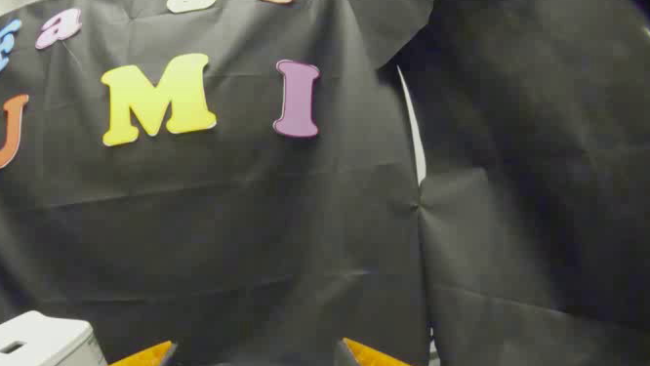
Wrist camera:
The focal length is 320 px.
As seen in the photo, which lies farther from the camera: pixel (250, 198) or the white tank at (15, 356)?
Pixel (250, 198).
What distance separates the white tank at (15, 356) from pixel (421, 36)?
About 1.371 m apart.
Which object lies further away from the lens, pixel (20, 103) or pixel (56, 348)?
Pixel (20, 103) is further away.
How much further from the lens than pixel (421, 36) is pixel (292, 65)?
Pixel (292, 65) is 0.161 m farther back.
Measure pixel (431, 86) to pixel (250, 198), straight line.
Roughly 0.741 m.
how far away is pixel (431, 86) from the camera in this shot
The depth is 0.943 m.
What distance is there between pixel (292, 65) and pixel (506, 264)?
Straight line: 0.982 m.
